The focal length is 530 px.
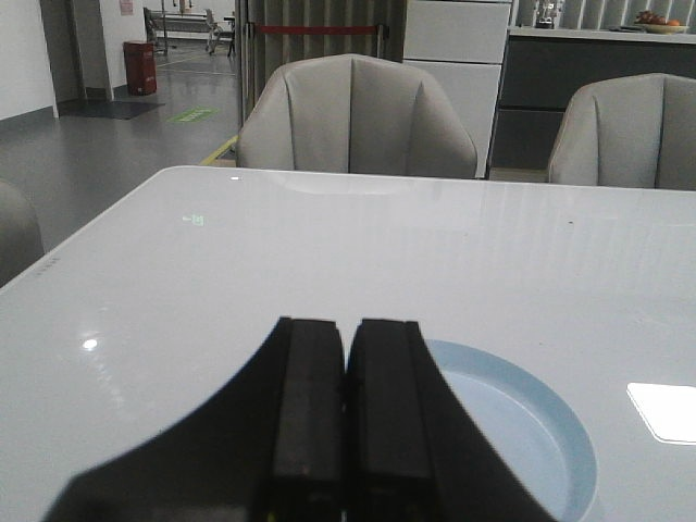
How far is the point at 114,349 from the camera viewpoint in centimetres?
43.1

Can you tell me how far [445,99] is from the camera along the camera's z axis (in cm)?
115.2

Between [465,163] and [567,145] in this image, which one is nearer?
[567,145]

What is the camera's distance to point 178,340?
44.6 cm

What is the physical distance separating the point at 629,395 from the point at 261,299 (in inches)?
12.56

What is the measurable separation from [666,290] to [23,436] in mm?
584

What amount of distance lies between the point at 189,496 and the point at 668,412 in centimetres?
41.6

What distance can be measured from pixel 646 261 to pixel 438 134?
567 millimetres

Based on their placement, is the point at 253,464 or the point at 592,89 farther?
the point at 592,89

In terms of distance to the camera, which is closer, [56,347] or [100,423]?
[100,423]

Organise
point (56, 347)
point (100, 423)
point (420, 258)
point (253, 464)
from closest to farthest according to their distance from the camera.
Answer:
point (253, 464), point (100, 423), point (56, 347), point (420, 258)

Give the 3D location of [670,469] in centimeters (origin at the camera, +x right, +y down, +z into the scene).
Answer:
(20.1, 14.5, 33.6)

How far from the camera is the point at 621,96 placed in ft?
3.472

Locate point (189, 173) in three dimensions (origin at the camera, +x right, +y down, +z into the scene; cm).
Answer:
(-26.1, -10.4, 87.9)

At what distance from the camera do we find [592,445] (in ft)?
1.156

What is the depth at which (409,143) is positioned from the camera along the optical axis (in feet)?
3.791

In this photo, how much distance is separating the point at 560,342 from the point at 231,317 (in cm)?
29.1

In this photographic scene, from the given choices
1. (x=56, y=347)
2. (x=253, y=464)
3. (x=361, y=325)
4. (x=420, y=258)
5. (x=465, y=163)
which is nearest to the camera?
(x=253, y=464)

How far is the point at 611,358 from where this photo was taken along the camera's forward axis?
17.52 inches

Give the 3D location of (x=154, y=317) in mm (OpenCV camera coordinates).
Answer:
(-173, 71, 478)

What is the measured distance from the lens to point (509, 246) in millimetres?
653

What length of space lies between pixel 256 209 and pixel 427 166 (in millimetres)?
504

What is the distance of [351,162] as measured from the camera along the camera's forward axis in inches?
47.54
